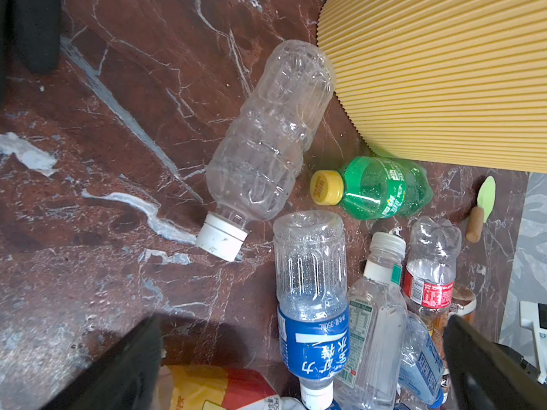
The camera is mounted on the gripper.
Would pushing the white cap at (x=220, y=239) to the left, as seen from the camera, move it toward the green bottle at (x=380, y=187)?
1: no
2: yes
1
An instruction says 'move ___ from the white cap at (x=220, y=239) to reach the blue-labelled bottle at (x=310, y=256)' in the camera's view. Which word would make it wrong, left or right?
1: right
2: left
2
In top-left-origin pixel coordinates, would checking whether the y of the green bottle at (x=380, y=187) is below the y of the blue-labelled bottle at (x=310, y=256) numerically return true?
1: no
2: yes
2
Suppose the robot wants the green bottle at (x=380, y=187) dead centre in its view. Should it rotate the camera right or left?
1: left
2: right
2
